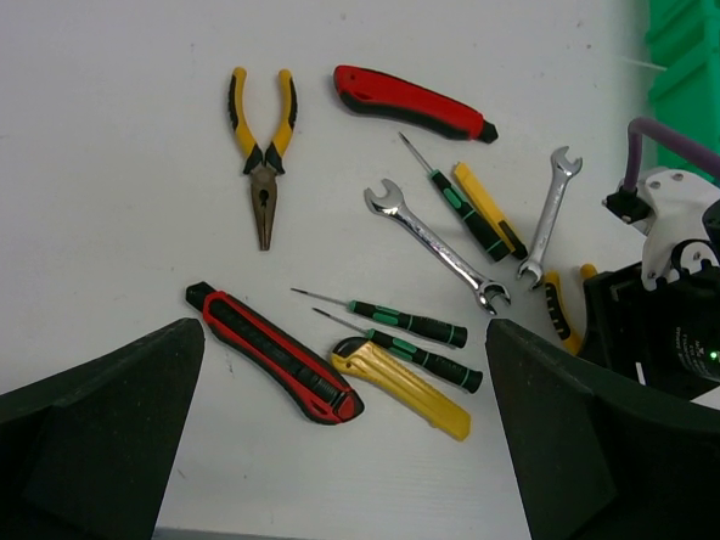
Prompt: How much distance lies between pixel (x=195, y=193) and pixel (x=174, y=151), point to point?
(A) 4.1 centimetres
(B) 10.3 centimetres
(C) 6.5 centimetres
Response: A

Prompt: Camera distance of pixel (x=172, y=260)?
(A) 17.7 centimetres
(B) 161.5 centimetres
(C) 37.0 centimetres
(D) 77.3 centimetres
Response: C

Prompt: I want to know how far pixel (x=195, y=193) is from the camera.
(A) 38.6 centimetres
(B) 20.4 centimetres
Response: A

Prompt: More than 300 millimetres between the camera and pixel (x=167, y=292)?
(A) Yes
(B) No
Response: A

